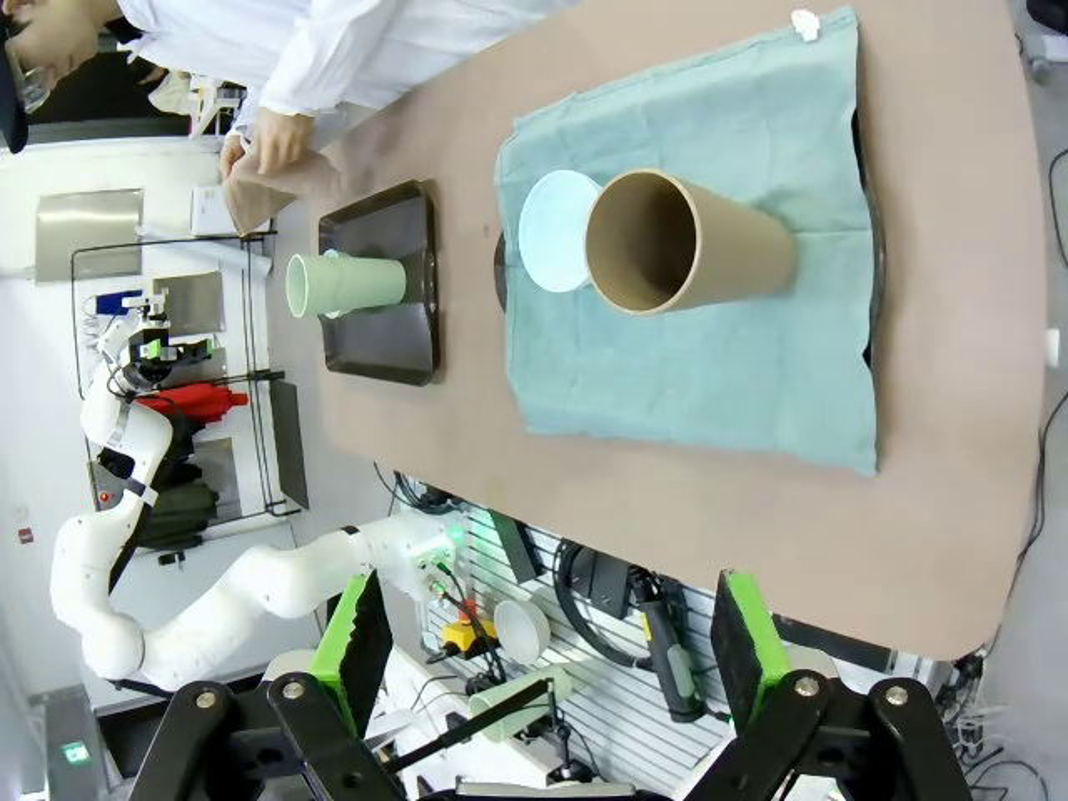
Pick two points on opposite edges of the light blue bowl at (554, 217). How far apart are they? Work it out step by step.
Physical size ≈ 11.2 cm
Edge pixels: (548, 289), (565, 170)
Apparent size = √((565 - 548)² + (289 - 170)²) = 120 px
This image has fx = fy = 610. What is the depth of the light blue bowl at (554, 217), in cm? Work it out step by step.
Depth = focal length × physical size / apparent size = 610 × 11.2 / 120 = 56.9 cm
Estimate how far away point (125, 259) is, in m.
3.25
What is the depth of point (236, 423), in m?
4.11
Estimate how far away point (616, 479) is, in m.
0.61
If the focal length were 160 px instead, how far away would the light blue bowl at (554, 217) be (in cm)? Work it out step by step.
Depth = focal length × physical size / apparent size = 160 × 11.2 / 120 = 14.9 cm
